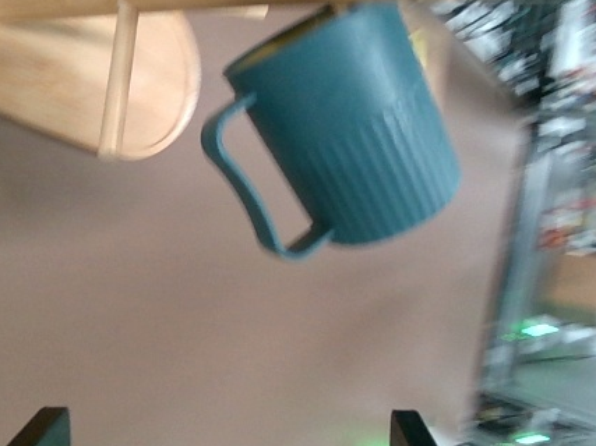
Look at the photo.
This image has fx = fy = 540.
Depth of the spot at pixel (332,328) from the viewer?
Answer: 0.843 metres.
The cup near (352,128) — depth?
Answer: 0.217 metres.
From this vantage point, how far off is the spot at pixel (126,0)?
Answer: 0.249 metres.
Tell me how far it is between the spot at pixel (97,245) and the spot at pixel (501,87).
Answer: 1.308 metres.
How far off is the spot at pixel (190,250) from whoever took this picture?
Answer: 0.533 metres.
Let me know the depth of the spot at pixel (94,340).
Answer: 0.449 metres.
